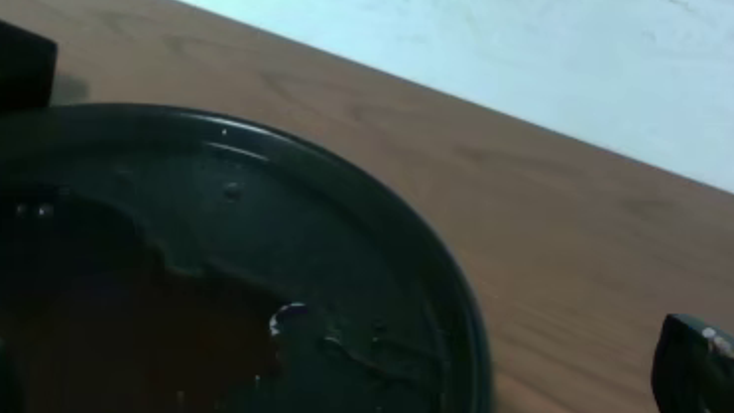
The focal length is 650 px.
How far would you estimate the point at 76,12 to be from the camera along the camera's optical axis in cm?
62.3

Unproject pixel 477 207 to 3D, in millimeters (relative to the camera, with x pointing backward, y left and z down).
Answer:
(-475, -79, 0)

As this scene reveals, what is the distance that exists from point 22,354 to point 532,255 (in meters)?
0.31

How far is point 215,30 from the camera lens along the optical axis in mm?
653

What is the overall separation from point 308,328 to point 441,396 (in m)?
0.07

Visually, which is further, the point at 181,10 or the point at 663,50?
the point at 181,10

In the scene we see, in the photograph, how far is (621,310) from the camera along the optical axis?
1.348 feet

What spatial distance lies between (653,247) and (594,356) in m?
0.14

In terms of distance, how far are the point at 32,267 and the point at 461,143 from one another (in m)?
0.35

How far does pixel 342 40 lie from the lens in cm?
65.2

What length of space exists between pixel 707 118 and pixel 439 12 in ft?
0.81

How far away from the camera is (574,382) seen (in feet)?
1.16

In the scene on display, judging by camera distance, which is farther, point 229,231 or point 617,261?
point 617,261

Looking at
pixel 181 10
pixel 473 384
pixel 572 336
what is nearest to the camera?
pixel 473 384

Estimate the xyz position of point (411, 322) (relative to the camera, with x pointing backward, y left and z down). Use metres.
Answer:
(-0.356, -0.023, 0.061)

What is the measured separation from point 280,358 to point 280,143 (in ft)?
0.59

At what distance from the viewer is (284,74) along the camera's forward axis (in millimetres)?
597

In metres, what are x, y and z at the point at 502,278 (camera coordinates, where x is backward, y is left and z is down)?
(-0.412, -0.083, 0.044)

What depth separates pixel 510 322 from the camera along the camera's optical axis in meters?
0.38

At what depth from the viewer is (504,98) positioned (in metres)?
0.61

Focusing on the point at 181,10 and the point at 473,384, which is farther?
the point at 181,10

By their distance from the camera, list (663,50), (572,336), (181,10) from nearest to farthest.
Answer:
(572,336)
(663,50)
(181,10)

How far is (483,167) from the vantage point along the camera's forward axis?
1.718ft
